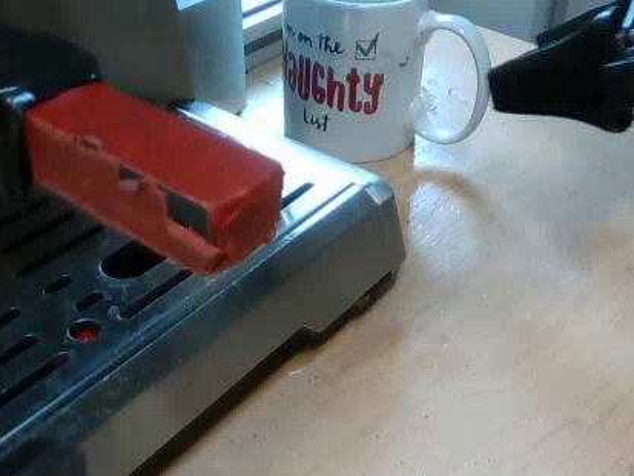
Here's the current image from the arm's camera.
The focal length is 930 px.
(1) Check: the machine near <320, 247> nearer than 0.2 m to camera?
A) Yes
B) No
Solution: B)
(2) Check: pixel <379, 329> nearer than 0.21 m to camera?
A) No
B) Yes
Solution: A)
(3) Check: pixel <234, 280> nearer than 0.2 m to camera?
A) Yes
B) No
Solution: B)
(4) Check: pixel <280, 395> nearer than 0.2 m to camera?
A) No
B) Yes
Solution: A)
